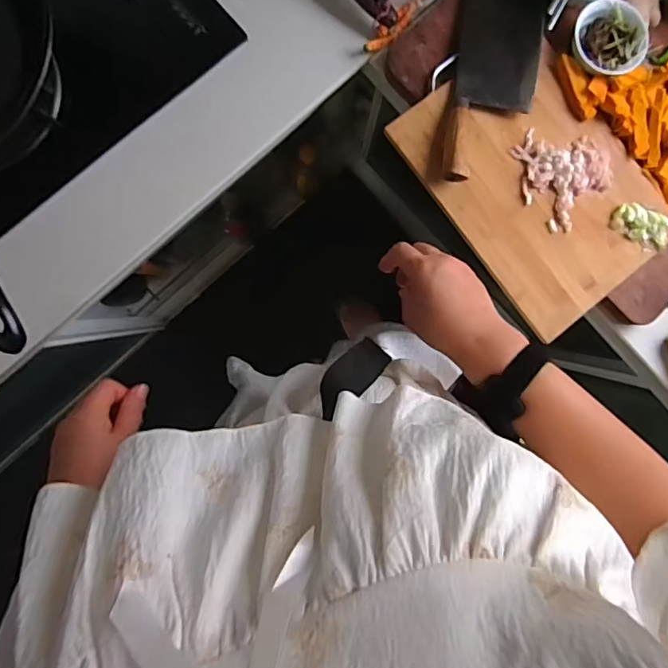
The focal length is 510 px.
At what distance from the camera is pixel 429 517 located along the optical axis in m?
0.227

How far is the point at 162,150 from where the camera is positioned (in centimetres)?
65.1

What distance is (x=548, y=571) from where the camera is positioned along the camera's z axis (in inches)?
8.59

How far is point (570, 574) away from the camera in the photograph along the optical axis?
0.222 m

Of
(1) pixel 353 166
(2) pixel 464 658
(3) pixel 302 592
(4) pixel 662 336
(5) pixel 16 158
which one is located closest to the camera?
(2) pixel 464 658

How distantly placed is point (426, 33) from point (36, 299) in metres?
0.580

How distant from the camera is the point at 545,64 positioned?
59.1cm

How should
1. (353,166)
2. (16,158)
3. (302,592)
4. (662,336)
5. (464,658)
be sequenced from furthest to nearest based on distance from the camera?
(353,166)
(662,336)
(16,158)
(302,592)
(464,658)

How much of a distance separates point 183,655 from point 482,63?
2.116ft

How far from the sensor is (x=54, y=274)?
65.1cm

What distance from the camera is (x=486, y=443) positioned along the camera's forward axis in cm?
25.9

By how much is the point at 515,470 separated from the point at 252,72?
0.598 meters

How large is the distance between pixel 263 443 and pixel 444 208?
398 mm

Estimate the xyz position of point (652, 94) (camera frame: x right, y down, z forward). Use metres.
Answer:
(0.411, -0.309, 0.582)

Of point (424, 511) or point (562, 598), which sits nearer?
point (562, 598)

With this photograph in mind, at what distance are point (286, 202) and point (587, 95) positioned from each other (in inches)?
33.22

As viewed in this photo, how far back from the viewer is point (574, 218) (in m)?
0.606

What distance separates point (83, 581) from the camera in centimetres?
23.9

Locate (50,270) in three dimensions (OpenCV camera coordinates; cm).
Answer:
(-33.3, -8.2, 65.0)

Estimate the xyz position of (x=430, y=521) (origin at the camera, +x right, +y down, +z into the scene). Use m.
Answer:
(0.044, 0.080, 0.225)

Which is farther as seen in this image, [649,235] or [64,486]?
[649,235]

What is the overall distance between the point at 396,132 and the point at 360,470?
1.509 ft
